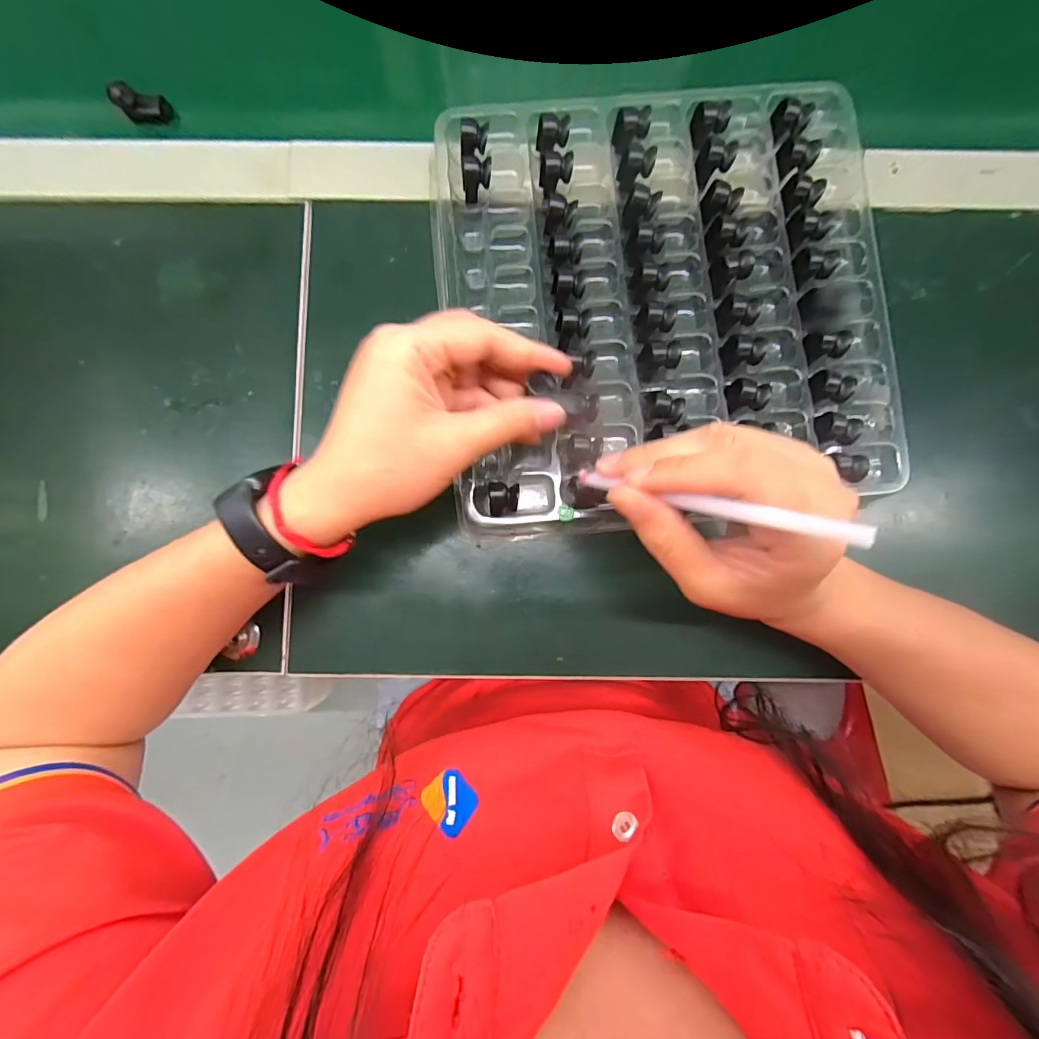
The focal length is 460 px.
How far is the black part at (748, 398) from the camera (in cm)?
26.5
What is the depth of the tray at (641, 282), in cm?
27.5
